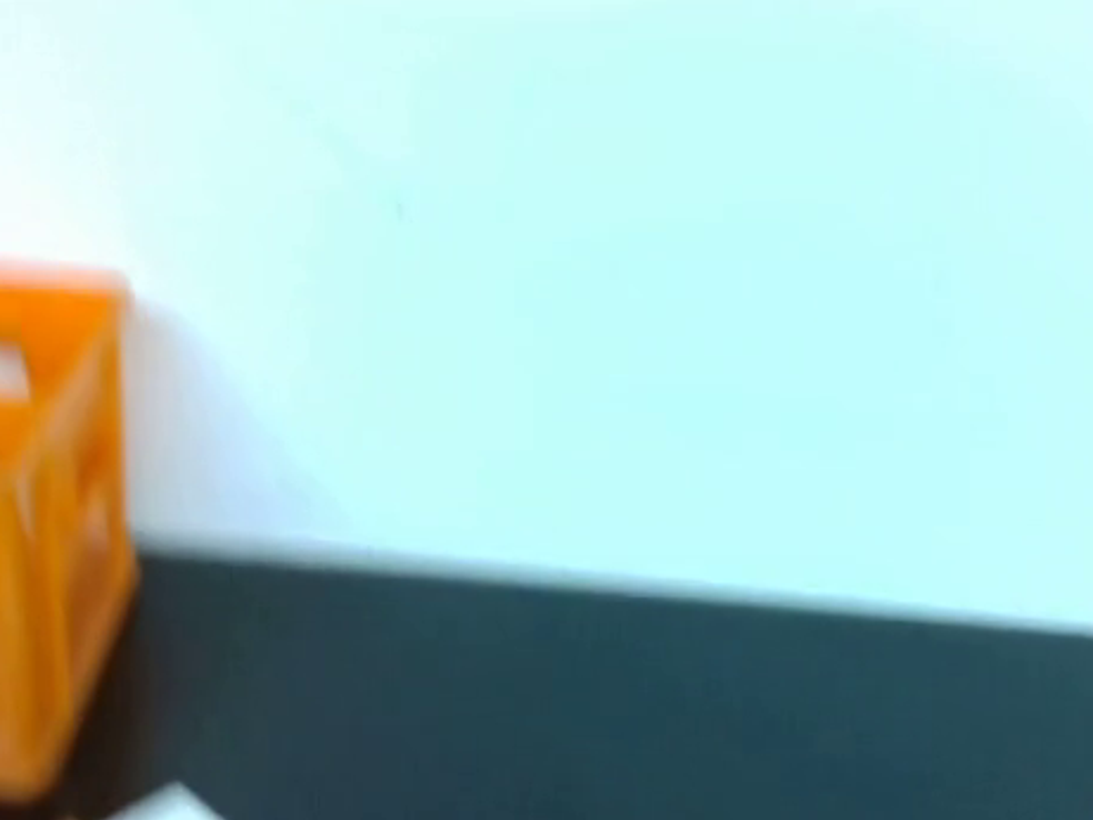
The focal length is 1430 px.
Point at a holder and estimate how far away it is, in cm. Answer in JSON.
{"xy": [43, 532], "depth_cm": 44.6}
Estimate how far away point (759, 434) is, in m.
0.587
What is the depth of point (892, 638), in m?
0.631
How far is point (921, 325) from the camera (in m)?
0.564
